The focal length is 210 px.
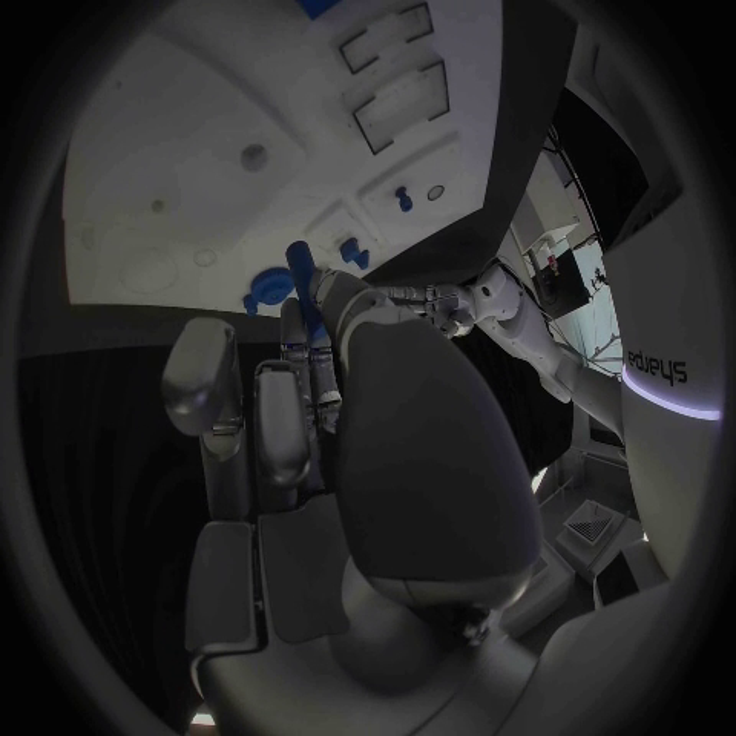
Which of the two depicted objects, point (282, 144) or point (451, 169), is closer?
point (282, 144)

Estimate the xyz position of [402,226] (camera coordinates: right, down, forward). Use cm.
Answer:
(5.3, -15.2, 25.0)

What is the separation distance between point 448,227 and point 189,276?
1.183 ft

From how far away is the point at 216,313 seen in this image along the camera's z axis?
0.25 meters

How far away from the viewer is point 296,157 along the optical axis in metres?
0.11

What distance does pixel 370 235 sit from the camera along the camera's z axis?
248 mm

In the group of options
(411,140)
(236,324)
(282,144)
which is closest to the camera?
(282,144)

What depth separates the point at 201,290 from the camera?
0.19 m

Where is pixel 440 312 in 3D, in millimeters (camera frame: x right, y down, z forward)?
(150, -87, 379)

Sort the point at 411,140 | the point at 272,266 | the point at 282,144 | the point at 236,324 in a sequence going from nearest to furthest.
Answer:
the point at 282,144 < the point at 411,140 < the point at 272,266 < the point at 236,324

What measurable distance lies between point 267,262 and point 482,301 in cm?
38.0

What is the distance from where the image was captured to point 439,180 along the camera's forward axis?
0.605 ft

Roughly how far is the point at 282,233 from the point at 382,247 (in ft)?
0.51

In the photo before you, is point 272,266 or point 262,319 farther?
point 262,319

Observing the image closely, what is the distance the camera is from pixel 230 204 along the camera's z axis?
12.0 centimetres

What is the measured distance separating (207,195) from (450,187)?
0.25 m

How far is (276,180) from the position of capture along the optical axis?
12.2 cm

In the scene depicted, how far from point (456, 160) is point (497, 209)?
0.19m

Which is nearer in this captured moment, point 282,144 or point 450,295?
point 282,144

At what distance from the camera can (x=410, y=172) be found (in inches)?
6.50

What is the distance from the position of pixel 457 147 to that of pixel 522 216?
1.49 meters

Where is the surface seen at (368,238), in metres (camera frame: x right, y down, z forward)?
(0.008, -0.136, 0.253)

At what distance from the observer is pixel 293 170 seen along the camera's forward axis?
12.3cm
